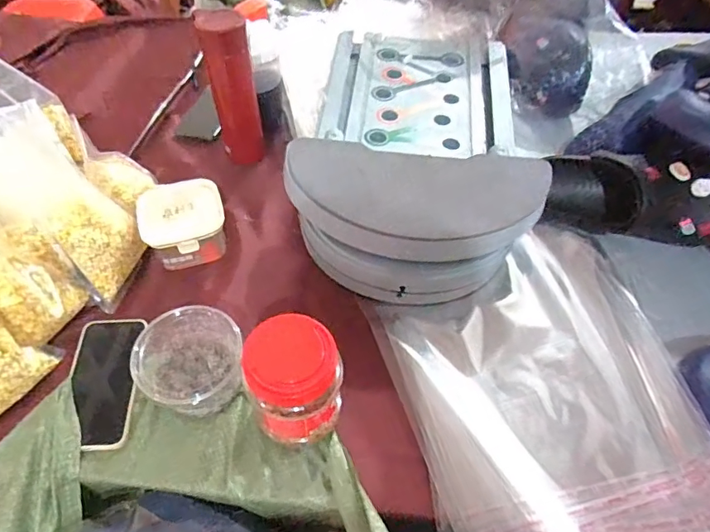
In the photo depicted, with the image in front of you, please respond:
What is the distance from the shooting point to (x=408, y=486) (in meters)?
0.490

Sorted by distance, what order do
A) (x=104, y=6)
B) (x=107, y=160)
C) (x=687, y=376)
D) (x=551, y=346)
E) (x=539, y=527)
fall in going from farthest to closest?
(x=104, y=6) > (x=107, y=160) > (x=551, y=346) > (x=687, y=376) > (x=539, y=527)

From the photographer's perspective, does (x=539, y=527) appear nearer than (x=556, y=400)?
Yes

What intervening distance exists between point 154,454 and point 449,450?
312 millimetres

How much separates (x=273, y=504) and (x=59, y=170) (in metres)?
0.476

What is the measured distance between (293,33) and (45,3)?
999 mm

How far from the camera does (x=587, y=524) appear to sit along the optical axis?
1.565 feet

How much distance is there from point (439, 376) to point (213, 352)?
260 mm

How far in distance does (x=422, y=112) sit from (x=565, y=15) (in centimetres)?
28.9

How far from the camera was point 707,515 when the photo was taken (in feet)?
1.536

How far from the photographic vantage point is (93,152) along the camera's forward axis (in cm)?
72.9

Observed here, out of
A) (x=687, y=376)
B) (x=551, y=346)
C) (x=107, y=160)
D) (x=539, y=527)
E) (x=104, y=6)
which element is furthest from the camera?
(x=104, y=6)

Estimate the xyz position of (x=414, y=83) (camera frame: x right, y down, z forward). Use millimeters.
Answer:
(92, -284, 791)

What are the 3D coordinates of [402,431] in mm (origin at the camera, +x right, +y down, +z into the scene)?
(51, 179, 520)

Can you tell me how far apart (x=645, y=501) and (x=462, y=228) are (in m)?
0.333

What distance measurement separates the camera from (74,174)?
60.8 cm

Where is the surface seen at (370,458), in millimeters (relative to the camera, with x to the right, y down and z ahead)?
(16, 203, 504)

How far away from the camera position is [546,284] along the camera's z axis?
64.7cm

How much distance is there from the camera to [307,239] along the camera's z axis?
25.43 inches

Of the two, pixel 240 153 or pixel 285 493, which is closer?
pixel 285 493

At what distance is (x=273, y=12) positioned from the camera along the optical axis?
3.122 ft

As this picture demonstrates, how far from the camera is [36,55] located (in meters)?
0.963

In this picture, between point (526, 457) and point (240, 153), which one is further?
point (240, 153)
